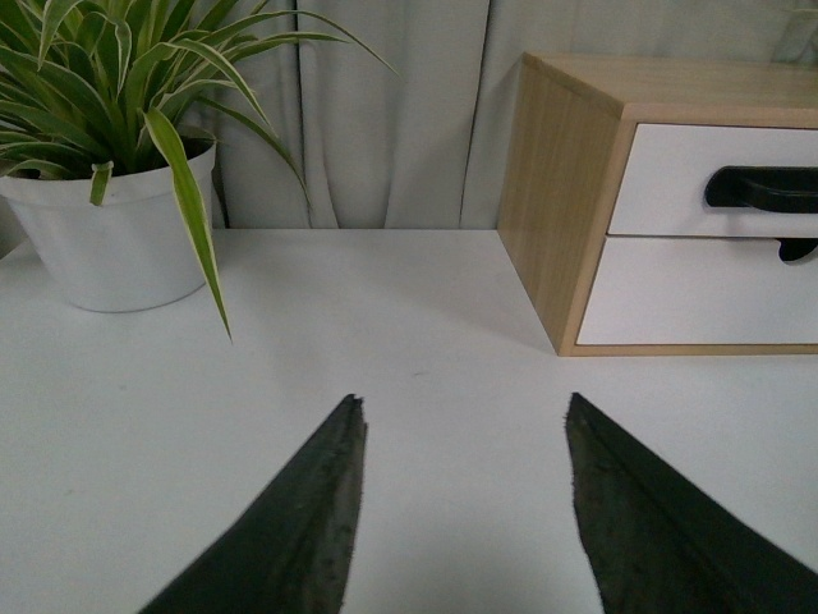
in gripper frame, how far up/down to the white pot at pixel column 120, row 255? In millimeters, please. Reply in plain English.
It's 104mm down in the gripper's frame.
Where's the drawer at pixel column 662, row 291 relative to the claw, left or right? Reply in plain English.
Pretty sure it's right.
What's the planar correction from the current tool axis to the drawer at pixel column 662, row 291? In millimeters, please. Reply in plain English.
You'd move 193mm right and 119mm down.
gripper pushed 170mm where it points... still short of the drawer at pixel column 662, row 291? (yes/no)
yes
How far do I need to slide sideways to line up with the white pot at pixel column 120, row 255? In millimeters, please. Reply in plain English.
My estimate is 253mm left.
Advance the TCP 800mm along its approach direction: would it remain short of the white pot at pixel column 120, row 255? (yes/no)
no
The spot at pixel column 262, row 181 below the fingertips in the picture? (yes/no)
No.
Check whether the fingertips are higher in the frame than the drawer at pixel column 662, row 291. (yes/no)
No.
